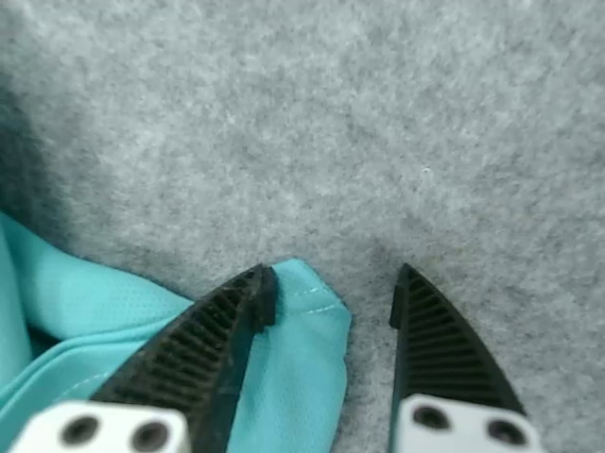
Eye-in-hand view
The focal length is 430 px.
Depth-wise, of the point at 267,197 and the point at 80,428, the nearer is the point at 80,428.
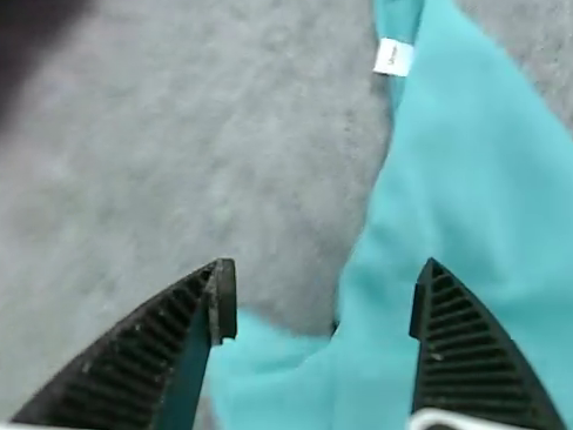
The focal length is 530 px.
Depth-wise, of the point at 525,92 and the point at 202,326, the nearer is the point at 202,326.
